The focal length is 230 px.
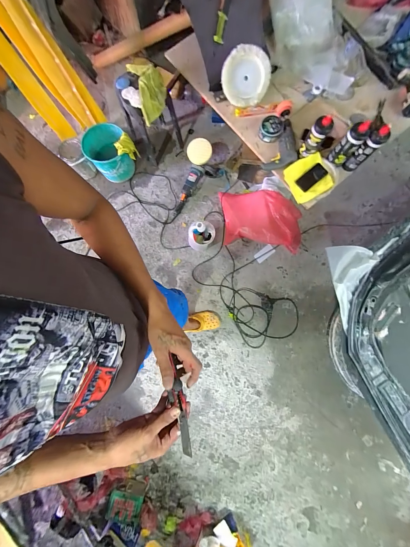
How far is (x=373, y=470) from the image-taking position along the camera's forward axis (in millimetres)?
1255

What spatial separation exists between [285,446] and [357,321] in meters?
0.868

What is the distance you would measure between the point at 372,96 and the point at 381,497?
87.32 inches

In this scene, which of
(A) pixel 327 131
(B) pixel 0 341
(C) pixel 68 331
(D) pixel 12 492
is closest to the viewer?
(B) pixel 0 341

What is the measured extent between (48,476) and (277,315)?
1.308 meters

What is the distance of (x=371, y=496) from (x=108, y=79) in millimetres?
3342

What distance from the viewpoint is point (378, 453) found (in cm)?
127.4

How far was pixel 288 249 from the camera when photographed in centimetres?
151.5

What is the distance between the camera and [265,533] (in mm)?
1218

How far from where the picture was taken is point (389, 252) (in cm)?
102.5

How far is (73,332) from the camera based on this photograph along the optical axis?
0.238 metres

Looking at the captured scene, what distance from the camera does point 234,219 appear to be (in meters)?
1.525

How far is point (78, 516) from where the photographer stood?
3.680 ft

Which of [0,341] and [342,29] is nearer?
[0,341]

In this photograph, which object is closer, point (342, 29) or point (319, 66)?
point (319, 66)

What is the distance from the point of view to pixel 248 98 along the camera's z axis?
4.152 ft

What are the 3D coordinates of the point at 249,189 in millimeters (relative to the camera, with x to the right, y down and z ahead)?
(315, -599, 1618)

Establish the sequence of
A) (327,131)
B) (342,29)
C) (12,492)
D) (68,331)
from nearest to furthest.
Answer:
(68,331) < (12,492) < (327,131) < (342,29)

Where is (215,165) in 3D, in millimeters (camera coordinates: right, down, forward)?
(79, -791, 1666)

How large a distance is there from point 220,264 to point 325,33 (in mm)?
1483

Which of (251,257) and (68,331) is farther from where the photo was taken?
(251,257)

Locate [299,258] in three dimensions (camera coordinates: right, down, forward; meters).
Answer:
(0.627, -0.097, 1.505)

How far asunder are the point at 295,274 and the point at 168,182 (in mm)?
1081
